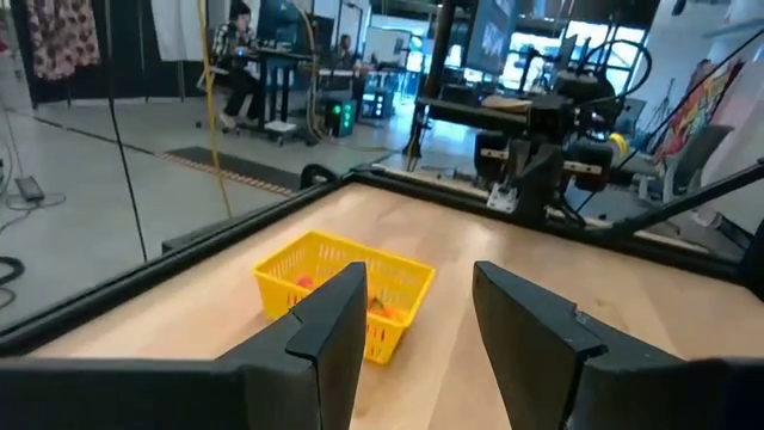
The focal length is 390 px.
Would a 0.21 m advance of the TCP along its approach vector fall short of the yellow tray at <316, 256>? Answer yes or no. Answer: yes
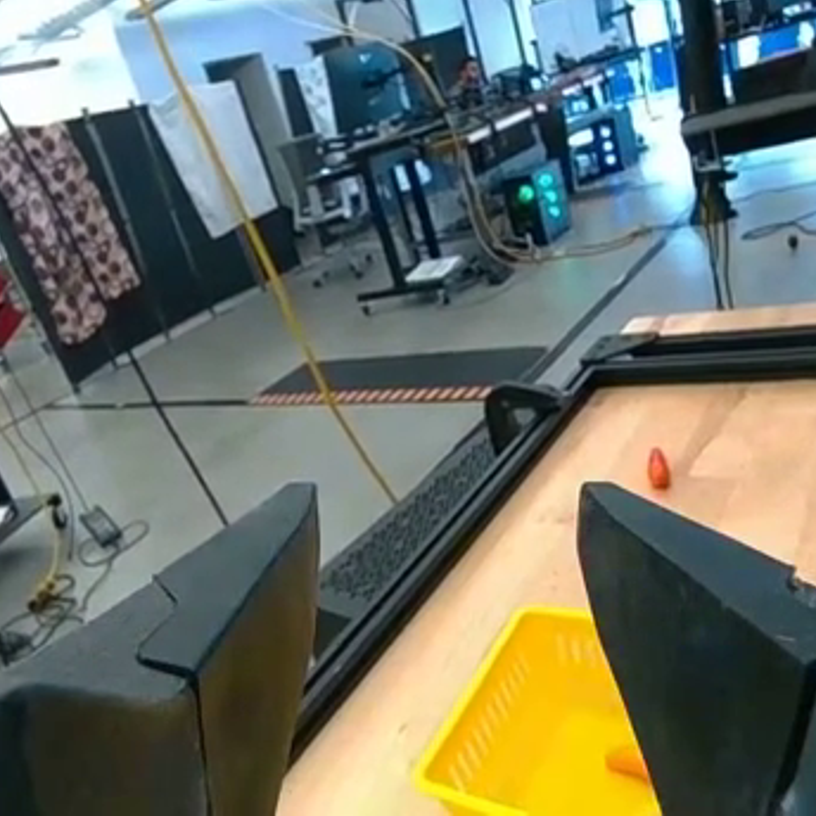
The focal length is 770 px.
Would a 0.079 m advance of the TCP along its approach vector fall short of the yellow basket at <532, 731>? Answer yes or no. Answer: yes
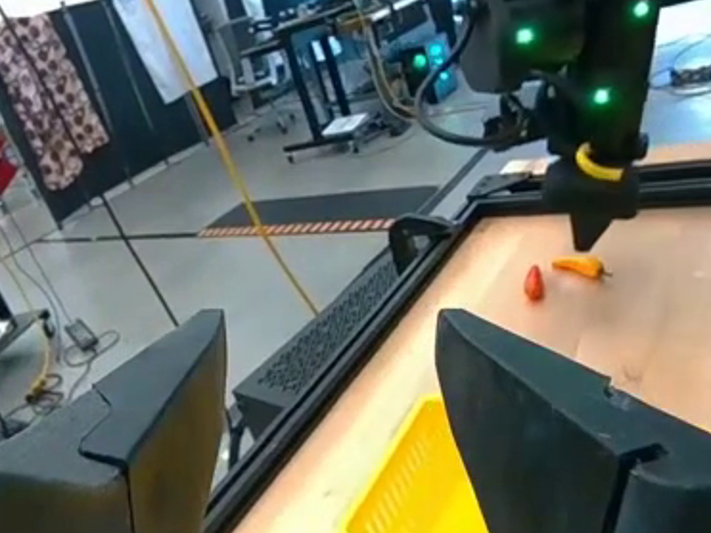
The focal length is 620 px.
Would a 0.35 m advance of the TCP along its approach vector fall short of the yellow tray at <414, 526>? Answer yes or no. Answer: no
